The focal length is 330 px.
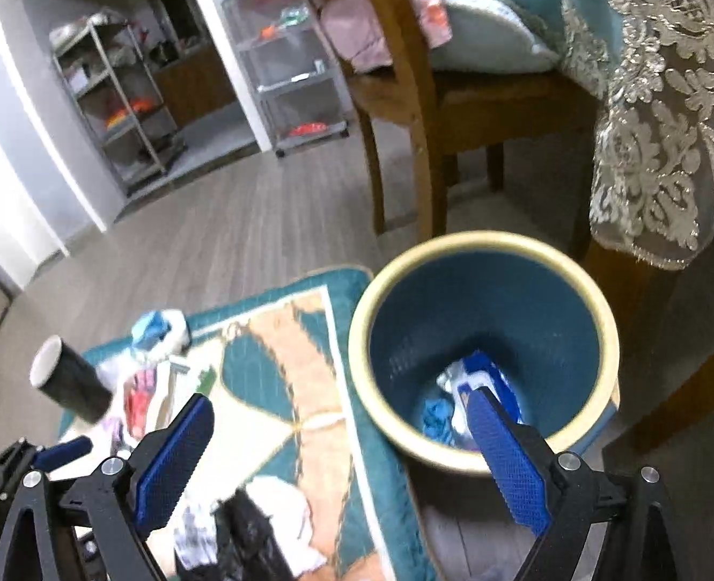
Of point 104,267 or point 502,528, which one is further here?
point 104,267

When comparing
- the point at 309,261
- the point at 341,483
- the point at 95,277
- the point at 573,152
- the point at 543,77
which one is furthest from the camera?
the point at 95,277

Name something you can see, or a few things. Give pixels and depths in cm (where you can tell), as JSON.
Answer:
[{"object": "blue-white wad", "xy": [159, 328], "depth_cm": 38.2}, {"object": "lace cloth", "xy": [663, 127]}, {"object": "patterned mat", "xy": [288, 358], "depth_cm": 34.5}]

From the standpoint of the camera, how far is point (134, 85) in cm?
175.8

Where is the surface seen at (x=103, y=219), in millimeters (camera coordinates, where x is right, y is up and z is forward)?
(-1534, 452, 1543)

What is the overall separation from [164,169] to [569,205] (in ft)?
7.166

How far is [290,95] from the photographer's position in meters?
1.343

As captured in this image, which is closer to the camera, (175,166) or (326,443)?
(326,443)

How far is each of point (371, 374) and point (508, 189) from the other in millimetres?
801

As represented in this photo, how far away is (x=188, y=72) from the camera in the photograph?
243.5 centimetres

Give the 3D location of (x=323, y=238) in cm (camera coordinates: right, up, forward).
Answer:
(-9.1, 14.0, 88.3)

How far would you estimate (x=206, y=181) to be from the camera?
4.841 ft

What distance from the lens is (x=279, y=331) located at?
0.373 metres

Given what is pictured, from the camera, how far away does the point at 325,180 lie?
44.08 inches

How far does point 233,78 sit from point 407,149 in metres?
0.893

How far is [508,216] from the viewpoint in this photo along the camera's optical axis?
778 mm

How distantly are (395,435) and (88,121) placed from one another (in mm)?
2482

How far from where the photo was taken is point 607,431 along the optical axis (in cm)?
38.3
